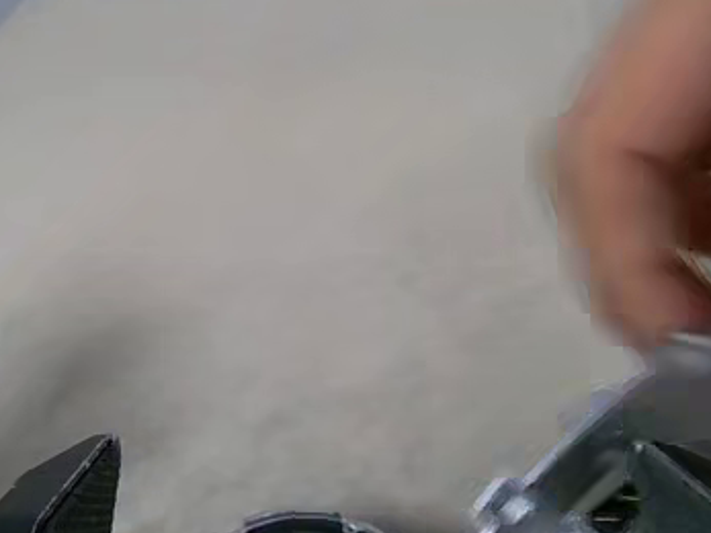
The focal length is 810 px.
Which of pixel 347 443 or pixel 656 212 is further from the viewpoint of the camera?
pixel 347 443

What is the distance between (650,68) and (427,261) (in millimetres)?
149

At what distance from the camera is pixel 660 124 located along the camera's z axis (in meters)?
0.127

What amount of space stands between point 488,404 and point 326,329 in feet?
0.234

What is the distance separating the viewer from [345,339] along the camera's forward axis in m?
0.265

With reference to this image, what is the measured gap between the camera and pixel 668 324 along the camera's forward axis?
12.6 centimetres

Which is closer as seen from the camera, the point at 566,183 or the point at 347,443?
the point at 566,183

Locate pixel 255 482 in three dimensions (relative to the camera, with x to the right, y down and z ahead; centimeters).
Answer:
(-3.1, 6.6, 24.0)

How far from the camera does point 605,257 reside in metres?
0.133

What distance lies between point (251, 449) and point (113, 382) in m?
0.088

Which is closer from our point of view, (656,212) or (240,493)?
(656,212)

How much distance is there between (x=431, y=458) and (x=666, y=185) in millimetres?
110

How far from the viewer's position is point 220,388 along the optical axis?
27.8cm

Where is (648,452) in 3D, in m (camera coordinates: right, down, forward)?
(0.036, 0.023, 0.101)

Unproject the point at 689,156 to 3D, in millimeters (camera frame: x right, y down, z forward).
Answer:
(52, -17, 133)

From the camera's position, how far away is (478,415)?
21.9 cm

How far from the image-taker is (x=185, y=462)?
260mm

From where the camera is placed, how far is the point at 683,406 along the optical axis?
4.56 inches

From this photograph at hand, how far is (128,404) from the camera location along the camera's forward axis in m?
0.296

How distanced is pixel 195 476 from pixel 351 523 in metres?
0.095

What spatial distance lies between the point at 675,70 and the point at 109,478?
3.84 inches
